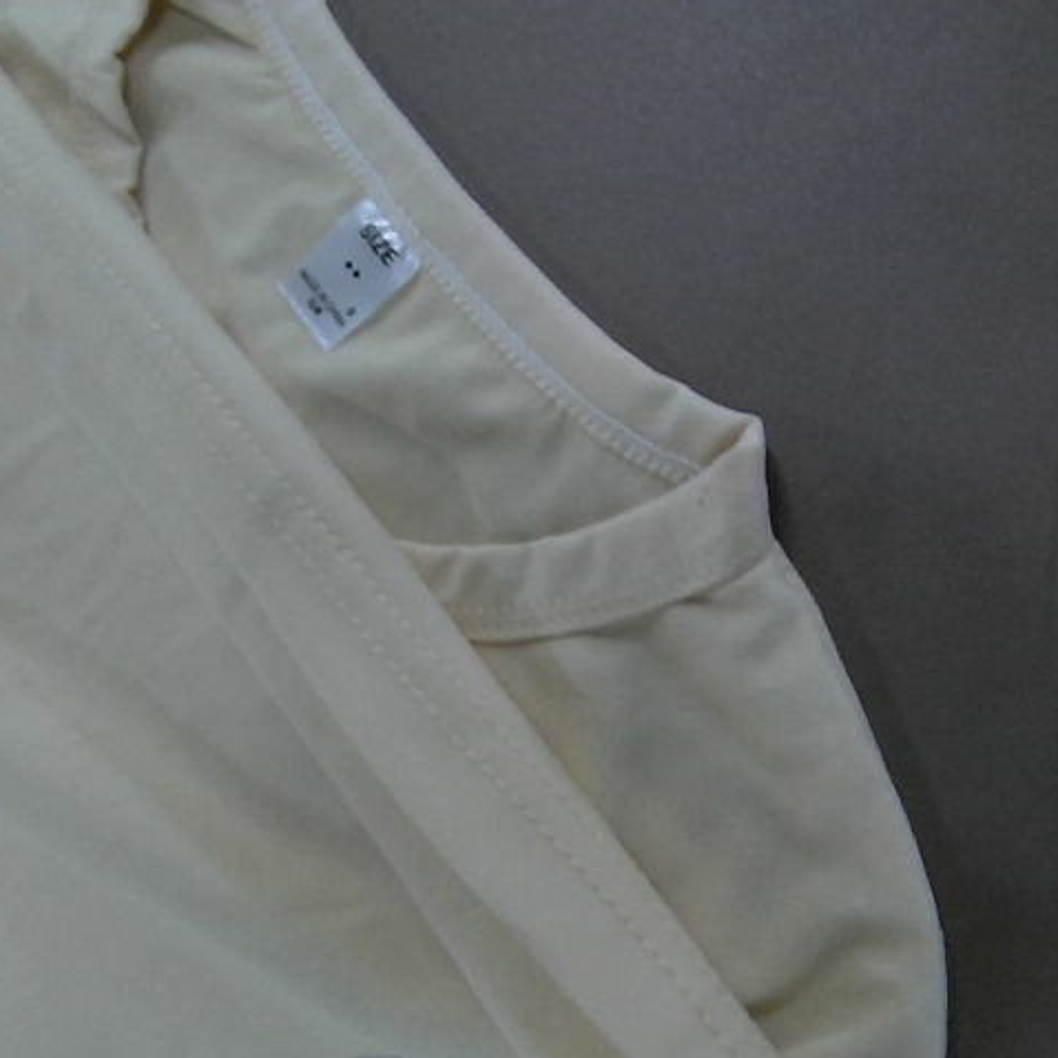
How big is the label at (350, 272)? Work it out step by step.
Physical span ≈ 2.5 cm
Edges: (304, 319), (393, 230)
Span in pixels = √((393 - 304)² + (319 - 230)²) = 126 px
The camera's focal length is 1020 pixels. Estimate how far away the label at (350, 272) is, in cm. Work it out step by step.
Depth = focal length × physical span / span in pixels = 1020 × 2.5 / 126 = 20.2 cm
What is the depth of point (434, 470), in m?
0.19
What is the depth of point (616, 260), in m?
0.19
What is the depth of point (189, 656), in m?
0.21
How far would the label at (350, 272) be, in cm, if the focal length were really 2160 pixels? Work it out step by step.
Depth = focal length × physical span / span in pixels = 2160 × 2.5 / 126 = 42.9 cm
